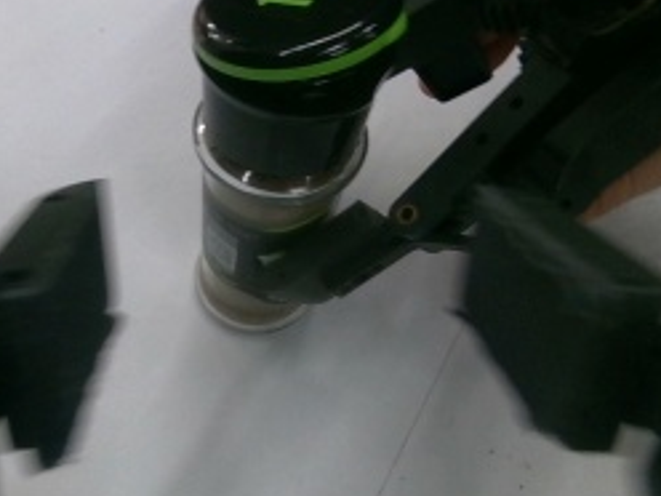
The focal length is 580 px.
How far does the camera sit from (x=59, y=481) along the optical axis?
0.156 m

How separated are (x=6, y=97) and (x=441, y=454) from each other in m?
0.216

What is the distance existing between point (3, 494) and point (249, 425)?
0.074 meters

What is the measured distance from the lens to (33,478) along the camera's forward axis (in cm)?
15.5

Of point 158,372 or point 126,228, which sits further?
point 126,228

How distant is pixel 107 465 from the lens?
6.35 inches

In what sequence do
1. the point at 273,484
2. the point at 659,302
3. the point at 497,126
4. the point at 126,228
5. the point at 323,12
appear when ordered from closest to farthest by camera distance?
the point at 659,302
the point at 323,12
the point at 497,126
the point at 273,484
the point at 126,228

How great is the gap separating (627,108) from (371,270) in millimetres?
66

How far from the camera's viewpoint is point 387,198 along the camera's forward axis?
0.237 meters

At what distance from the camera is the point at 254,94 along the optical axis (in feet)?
0.359

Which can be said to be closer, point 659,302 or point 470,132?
point 659,302

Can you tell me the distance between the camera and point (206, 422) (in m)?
0.174

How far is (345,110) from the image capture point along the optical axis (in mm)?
116

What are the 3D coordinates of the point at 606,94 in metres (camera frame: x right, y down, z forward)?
(0.054, -0.030, 0.124)

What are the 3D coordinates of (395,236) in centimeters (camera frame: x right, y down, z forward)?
(1.5, -0.3, 14.6)

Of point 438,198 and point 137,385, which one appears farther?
point 137,385

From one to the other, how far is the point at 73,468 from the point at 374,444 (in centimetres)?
9.2

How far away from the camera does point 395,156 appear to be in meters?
0.250

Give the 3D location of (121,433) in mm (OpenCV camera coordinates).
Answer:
(-64, 56, 167)

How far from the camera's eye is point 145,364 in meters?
0.180

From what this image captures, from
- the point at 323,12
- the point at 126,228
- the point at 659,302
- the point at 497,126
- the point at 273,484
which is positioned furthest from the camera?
the point at 126,228

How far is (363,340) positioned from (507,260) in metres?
0.111

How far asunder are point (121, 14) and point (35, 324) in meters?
0.236
